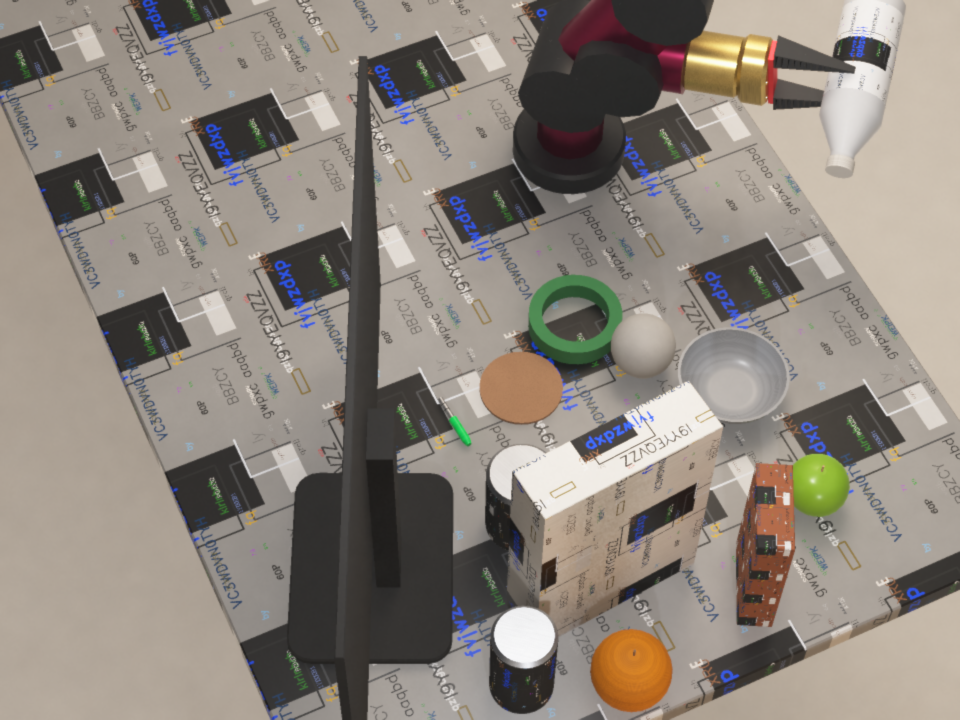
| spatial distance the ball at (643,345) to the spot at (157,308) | 0.56 m. |
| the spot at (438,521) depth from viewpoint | 2.16 m. |
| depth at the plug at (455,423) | 2.22 m. |
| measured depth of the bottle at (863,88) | 2.17 m. |
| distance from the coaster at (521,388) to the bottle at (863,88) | 0.49 m. |
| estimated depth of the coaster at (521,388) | 2.26 m. |
